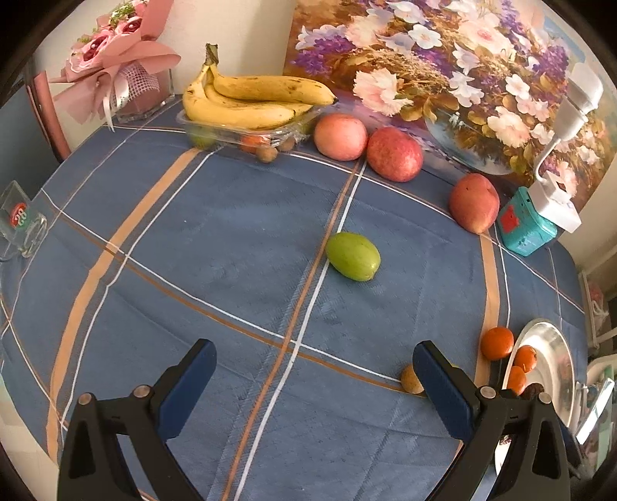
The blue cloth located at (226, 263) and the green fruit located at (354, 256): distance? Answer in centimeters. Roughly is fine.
About 11 centimeters.
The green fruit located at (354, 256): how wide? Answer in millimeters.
About 49 millimeters.
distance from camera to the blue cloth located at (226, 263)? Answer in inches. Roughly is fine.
About 8 inches.
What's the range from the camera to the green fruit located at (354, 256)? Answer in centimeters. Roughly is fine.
About 20 centimeters.
